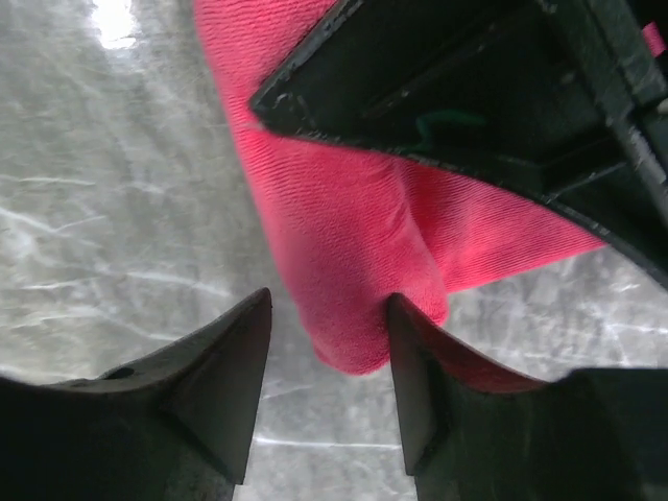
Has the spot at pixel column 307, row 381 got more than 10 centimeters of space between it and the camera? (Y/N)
Y

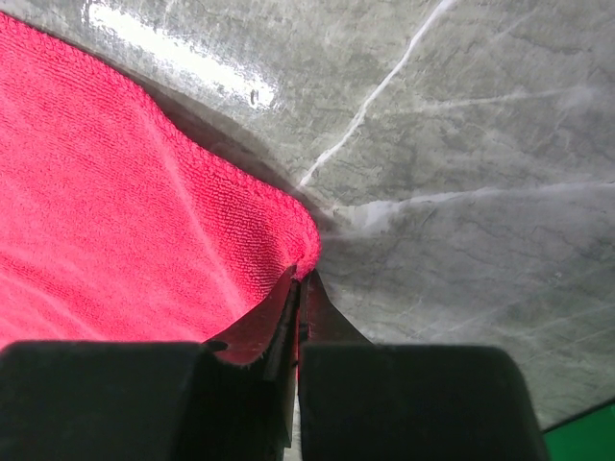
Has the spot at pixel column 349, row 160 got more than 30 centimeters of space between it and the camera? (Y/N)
N

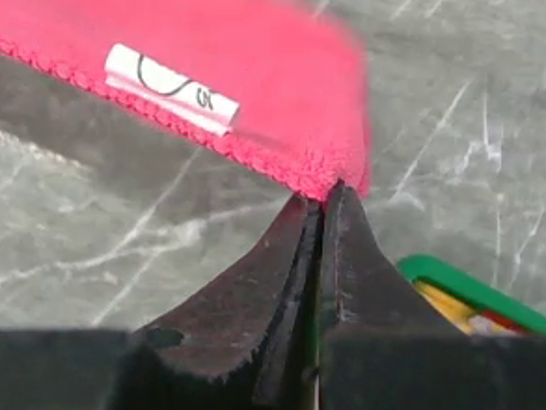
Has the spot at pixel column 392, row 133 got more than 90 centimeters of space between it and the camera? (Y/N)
N

